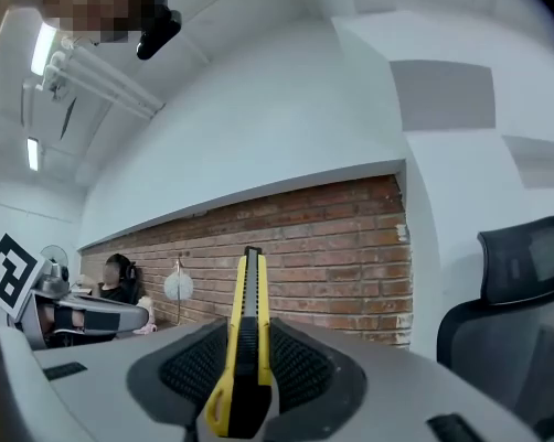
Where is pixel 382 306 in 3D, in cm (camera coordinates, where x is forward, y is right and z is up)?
(49.7, 37.5, -28.6)

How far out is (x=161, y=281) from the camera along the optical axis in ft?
2.989

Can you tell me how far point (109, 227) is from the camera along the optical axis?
1.256 meters

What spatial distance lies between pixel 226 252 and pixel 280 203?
353 millimetres

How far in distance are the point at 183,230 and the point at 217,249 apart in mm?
320

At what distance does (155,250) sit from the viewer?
101.0 centimetres

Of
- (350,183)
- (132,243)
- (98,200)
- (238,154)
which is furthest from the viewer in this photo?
(98,200)

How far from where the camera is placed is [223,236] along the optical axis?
0.808 m

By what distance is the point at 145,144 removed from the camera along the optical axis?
1.287 m

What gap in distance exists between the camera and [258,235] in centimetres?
73.7

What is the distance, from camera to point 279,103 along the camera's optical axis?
2.349ft

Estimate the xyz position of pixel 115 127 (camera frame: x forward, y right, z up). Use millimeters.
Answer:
(1604, -2274, 1467)

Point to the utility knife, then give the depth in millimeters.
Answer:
[247,333], 96 millimeters

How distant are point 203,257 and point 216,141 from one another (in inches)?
24.77

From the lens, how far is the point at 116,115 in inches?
56.95

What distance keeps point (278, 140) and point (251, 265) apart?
63.7 cm

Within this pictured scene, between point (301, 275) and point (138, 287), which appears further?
point (138, 287)

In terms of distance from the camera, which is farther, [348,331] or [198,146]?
[198,146]
